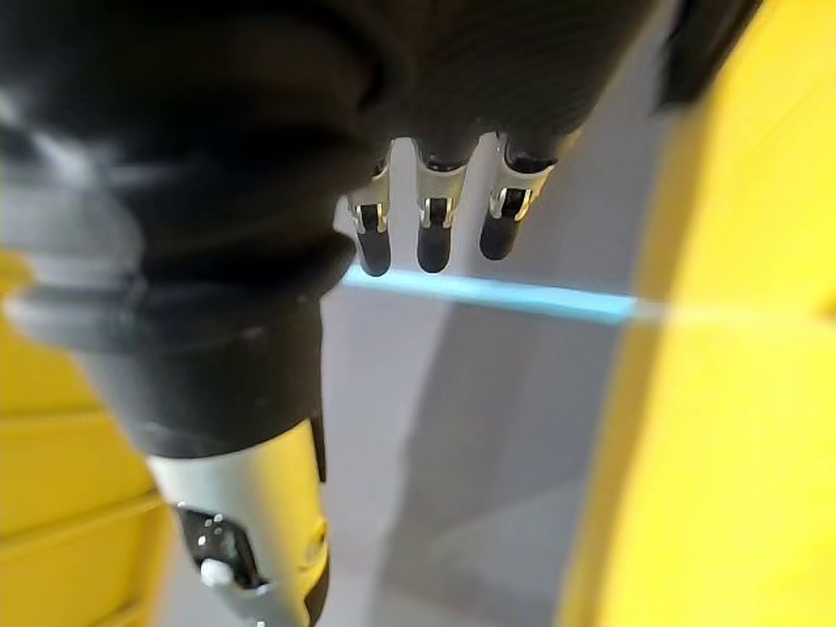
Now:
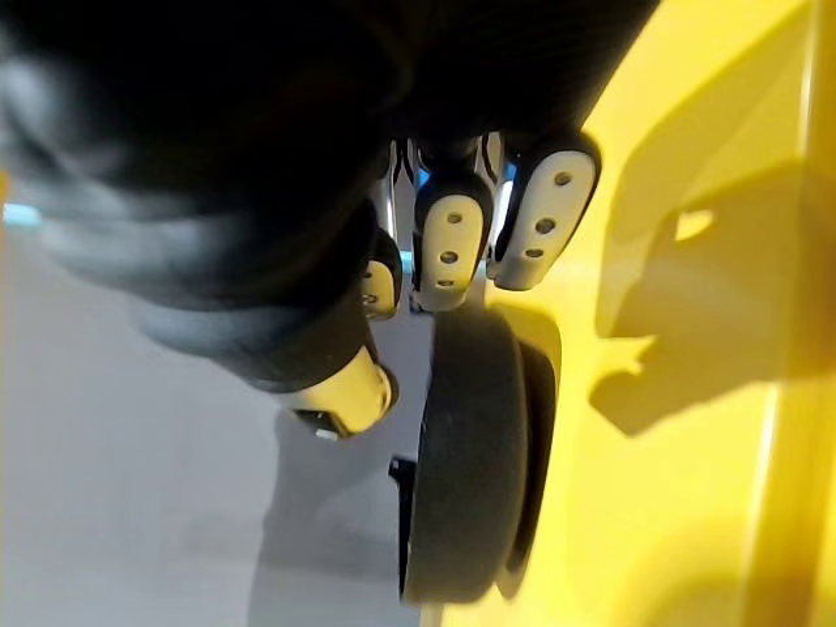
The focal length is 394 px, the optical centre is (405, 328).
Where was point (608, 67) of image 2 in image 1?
on the gripper
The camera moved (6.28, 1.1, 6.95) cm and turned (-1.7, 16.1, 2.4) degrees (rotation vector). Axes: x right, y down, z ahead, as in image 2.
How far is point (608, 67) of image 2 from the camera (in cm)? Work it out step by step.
In image 1: it moves with the camera, so can't triangulate
Depth ≈ 6.5 cm
